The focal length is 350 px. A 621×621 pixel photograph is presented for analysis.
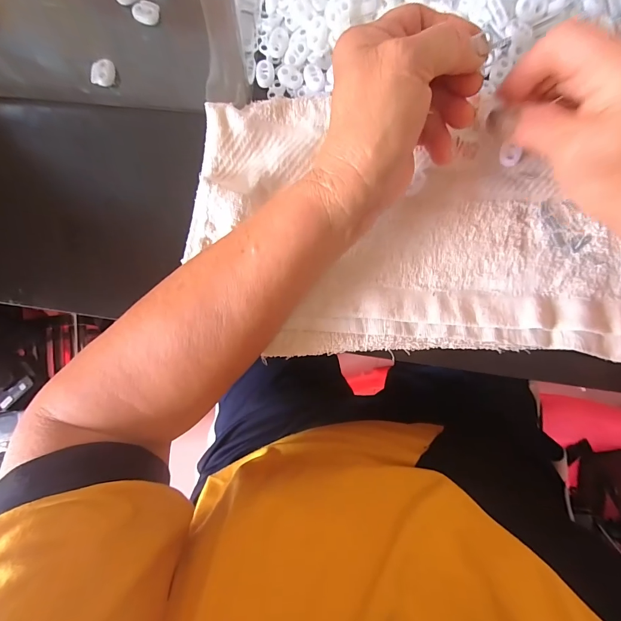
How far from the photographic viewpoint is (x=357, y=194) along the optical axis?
18.8 cm

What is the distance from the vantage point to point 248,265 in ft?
0.64

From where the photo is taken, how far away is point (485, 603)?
16.9 centimetres

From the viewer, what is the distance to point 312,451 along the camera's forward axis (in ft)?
0.92

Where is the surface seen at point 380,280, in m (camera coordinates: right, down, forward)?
(0.052, -0.022, 0.255)

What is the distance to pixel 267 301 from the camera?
204 mm

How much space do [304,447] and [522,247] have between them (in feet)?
0.76

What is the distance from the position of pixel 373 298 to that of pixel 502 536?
162 millimetres

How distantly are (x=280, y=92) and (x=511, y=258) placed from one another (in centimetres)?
22.7

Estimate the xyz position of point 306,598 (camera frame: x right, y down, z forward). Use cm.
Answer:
(-0.2, 13.8, 16.6)

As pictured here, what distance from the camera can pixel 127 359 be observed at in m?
0.20

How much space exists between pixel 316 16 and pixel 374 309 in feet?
0.77

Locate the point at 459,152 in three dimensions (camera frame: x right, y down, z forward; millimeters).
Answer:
(116, -122, 268)

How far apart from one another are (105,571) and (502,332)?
10.62 inches

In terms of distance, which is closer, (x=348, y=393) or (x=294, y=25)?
(x=294, y=25)

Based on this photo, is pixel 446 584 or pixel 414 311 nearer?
pixel 446 584

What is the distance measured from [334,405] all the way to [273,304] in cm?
26.8

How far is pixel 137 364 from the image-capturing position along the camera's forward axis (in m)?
0.20

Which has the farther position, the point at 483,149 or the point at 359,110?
the point at 483,149

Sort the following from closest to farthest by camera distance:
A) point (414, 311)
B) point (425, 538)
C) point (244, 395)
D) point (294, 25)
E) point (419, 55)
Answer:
point (419, 55)
point (425, 538)
point (414, 311)
point (294, 25)
point (244, 395)

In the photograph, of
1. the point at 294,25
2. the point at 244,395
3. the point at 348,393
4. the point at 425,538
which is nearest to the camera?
the point at 425,538

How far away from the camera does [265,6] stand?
29.3 cm

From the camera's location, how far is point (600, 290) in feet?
0.82
